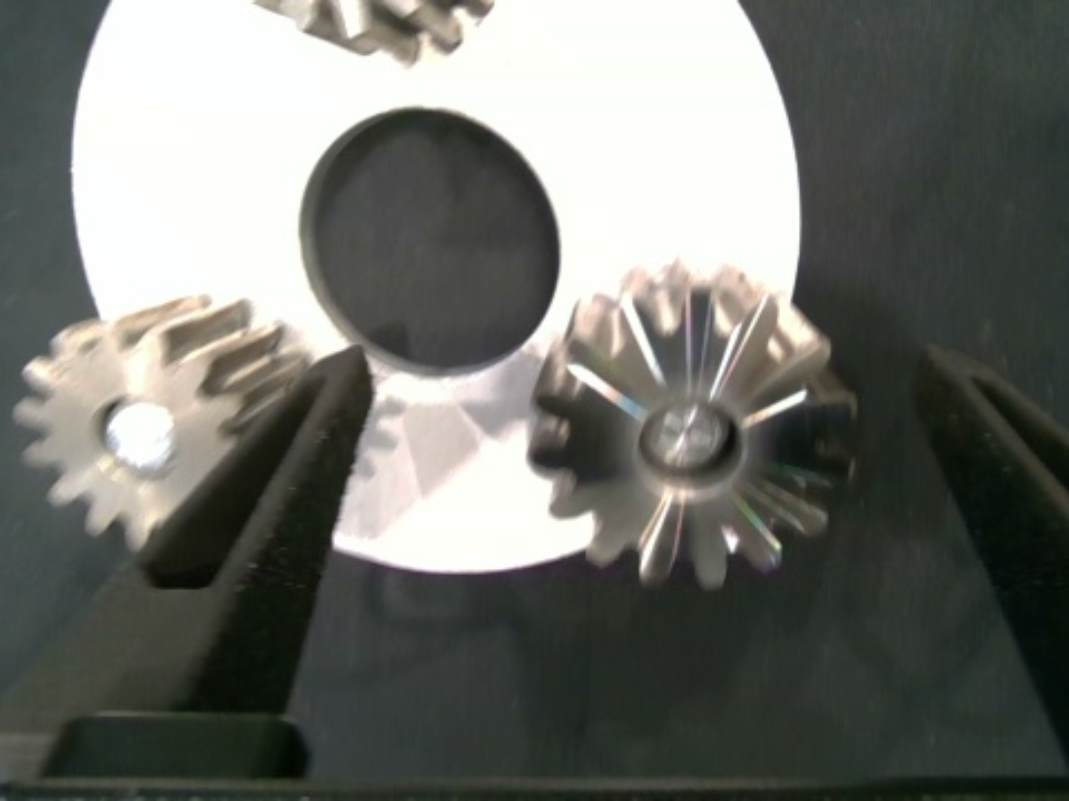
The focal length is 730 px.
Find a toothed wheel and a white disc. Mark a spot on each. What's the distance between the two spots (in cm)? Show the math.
Toothed wheel: at (695, 408), depth ≈ 10.0 cm
White disc: at (622, 87), depth ≈ 12.5 cm
Gap across the image ≈ 5.6 cm
Depth gap = 12.5 - 10.0 = 2.5 cm
Straight-line distance = √(gap across the image² + depth gap²) = √(5.6² + 2.5²) = 6.1 cm
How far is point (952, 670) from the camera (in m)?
0.165
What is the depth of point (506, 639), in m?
0.173
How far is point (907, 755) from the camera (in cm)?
17.3
